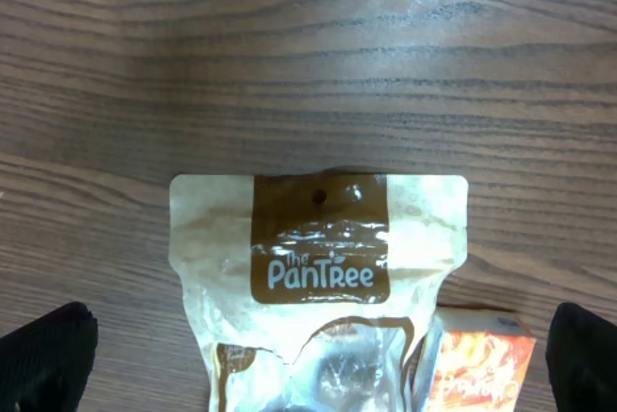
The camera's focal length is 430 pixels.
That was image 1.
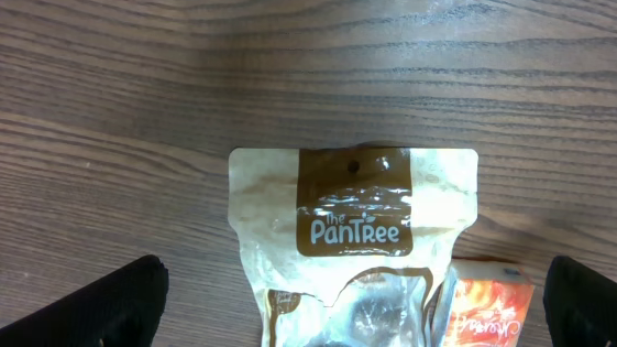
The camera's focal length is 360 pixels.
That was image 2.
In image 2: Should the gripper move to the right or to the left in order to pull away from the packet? Left
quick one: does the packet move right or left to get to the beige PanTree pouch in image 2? Left
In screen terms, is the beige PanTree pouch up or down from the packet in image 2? Up
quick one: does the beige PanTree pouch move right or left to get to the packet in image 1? Right
